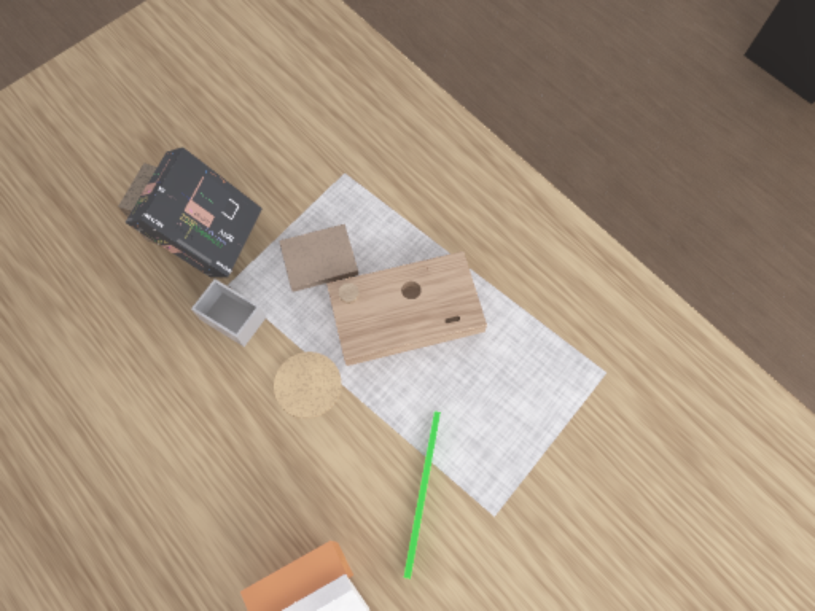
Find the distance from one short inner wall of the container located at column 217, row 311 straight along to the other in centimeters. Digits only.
6.7

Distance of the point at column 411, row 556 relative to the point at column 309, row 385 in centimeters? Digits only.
24.3

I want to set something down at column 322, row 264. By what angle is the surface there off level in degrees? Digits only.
0

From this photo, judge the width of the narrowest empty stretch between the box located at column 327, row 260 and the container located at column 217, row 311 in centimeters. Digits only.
4.8

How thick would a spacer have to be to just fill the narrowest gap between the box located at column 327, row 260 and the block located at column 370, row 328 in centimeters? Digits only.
1.2

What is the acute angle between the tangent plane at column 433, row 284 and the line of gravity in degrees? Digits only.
90

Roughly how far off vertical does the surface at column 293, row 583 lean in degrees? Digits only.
90

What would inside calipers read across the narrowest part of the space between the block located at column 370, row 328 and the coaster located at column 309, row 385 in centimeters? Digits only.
1.1

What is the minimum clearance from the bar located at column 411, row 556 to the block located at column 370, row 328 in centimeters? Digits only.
8.7

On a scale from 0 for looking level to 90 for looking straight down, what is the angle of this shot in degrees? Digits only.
69

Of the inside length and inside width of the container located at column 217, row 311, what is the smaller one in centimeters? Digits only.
4.3

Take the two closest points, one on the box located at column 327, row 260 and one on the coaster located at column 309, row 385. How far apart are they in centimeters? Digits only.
8.9

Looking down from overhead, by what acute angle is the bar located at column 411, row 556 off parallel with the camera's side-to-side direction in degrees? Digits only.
79

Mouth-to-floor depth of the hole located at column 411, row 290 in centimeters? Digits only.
1.8

